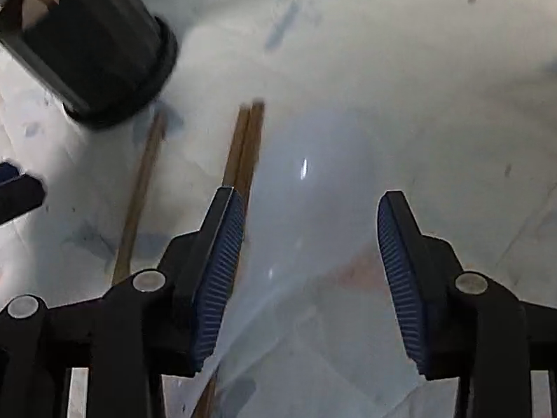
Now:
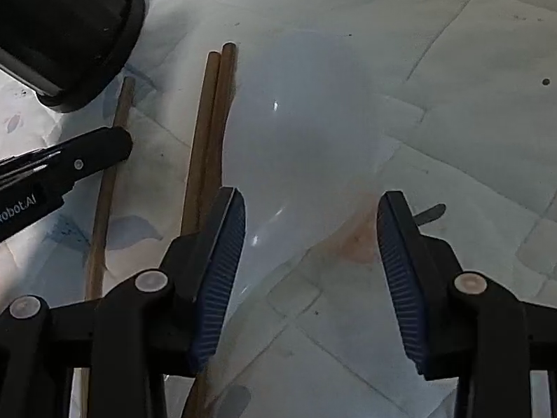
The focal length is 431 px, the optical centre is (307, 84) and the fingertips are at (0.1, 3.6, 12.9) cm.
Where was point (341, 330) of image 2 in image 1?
[332, 340]
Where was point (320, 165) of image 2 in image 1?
[328, 215]
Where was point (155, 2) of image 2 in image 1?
[188, 46]
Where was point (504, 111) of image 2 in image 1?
[473, 189]
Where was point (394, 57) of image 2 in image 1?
[394, 135]
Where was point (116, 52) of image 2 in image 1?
[150, 86]
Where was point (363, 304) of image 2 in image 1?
[352, 320]
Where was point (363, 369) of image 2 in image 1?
[347, 370]
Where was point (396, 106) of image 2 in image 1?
[392, 173]
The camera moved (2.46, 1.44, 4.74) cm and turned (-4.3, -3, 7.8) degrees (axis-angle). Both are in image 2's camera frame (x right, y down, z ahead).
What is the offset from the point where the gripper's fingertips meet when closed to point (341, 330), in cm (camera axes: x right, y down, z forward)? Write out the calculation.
Match in image 1: (332, 340)
Lens distortion: too large to triangulate
Depth by eye ≈ 13.4 cm
Right of the camera ≈ 1.2 cm
Down from the camera ≈ 8.7 cm
Offset = (right, down, depth) - fingertips = (1.2, 8.7, 13.4) - (0.1, 3.6, 12.9) = (1.1, 5.1, 0.5) cm
Between the fingers? no
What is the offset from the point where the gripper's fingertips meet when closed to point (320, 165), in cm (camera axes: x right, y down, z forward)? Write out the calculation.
Match in image 1: (328, 215)
Lens distortion: small
Corrected for the turn = (328, 215) rotated by (4.3, 3, -7.8) degrees = (365, 176)
Disparity in x = 365 - 320 = 45 px
Pixels from centre = 365 - 307 = 58 px
Depth = (focal length * move right - pixels from centre * move ahead) / disparity = (431 * 2.46 - 58 * 4.74) / 45 = (1060.26 - 274.92) / 45 = 785.34 / 45 = 17.5 cm
Right of the camera = (x - centre x) * depth / focal length = (320 - 307) * 17.5 / 431 = 0.5 cm
Down from the camera = (y - centre y) * depth / focal length = (165 - 84) * 17.5 / 431 = 3.3 cm
Offset = (right, down, depth) - fingertips = (0.5, 3.3, 17.5) - (0.1, 3.6, 12.9) = (0.4, -0.3, 4.6) cm
Between the fingers? no
